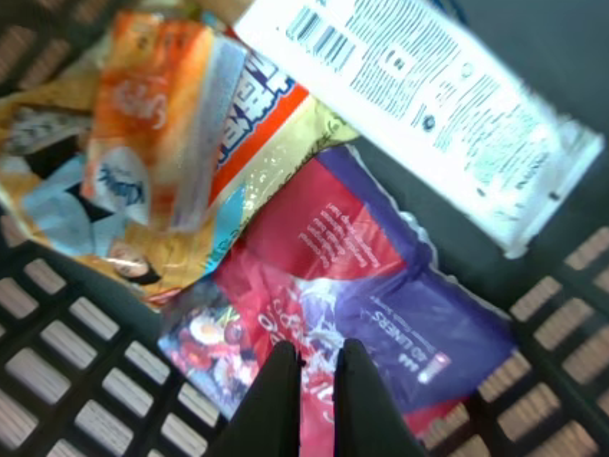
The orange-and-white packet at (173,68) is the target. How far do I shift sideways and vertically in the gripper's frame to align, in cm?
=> left: 4.8 / up: 4.1
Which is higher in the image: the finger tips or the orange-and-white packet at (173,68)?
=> the orange-and-white packet at (173,68)
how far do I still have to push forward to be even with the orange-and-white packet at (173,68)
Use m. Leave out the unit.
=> 0.099
